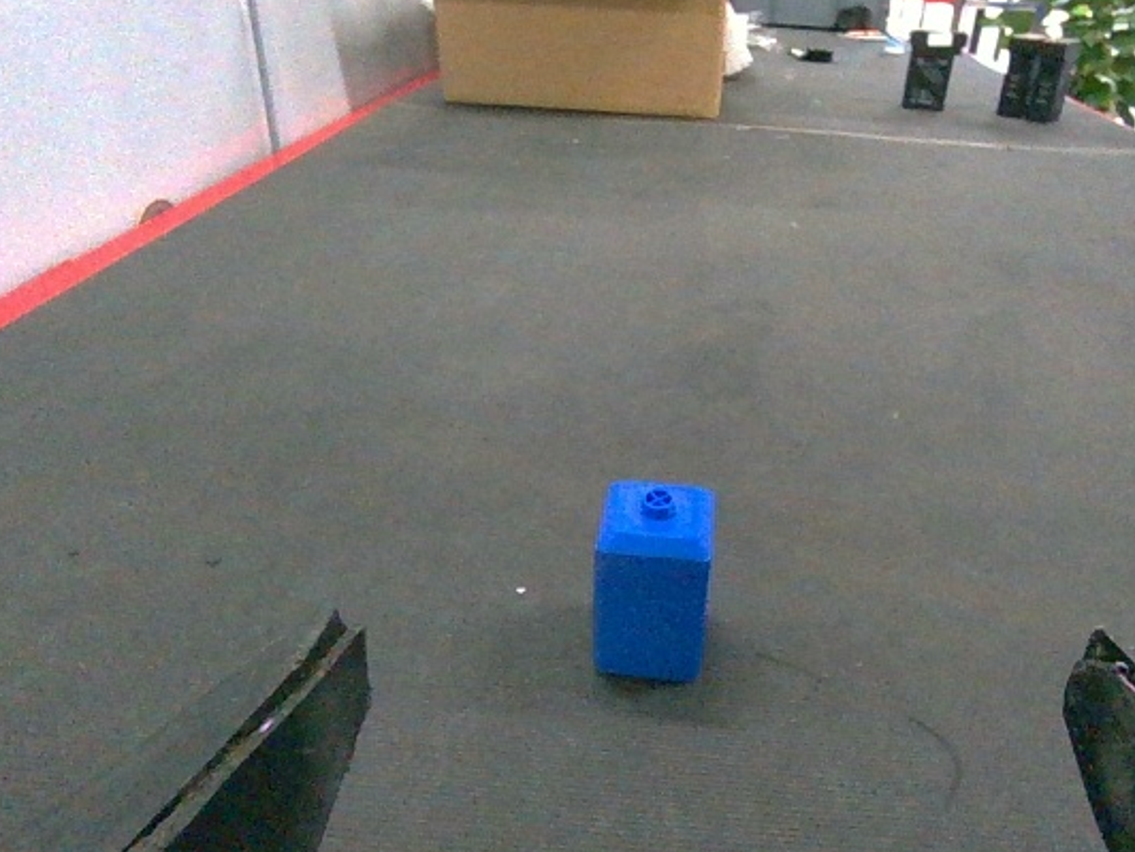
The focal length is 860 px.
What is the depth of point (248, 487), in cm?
46.7
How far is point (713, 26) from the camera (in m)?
1.29
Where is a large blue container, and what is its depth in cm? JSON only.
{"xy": [656, 543], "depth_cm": 32.8}
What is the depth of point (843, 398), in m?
0.58
